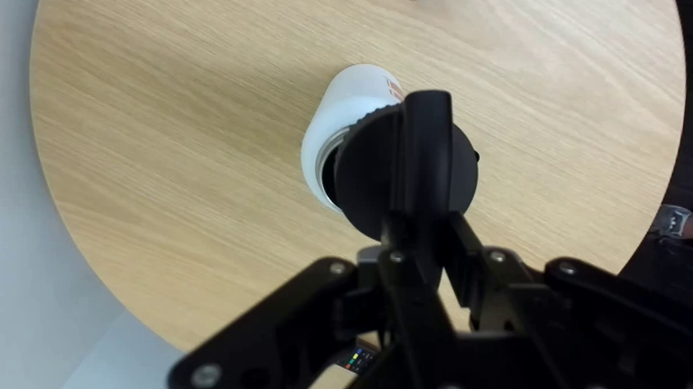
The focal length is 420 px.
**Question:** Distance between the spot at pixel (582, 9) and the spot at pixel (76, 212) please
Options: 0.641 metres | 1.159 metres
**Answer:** 0.641 metres

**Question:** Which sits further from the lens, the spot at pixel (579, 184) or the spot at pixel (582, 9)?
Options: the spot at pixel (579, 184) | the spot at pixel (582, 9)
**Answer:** the spot at pixel (579, 184)

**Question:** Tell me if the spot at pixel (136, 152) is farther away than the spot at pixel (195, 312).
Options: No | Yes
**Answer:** No

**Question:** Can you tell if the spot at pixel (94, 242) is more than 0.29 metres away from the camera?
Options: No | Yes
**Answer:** Yes

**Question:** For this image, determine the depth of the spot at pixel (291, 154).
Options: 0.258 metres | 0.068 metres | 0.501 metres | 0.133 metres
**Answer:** 0.501 metres

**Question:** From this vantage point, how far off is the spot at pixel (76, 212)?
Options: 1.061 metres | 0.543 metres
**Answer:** 0.543 metres

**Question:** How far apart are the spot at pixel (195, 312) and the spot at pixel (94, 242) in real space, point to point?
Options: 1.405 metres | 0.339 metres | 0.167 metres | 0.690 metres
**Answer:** 0.167 metres

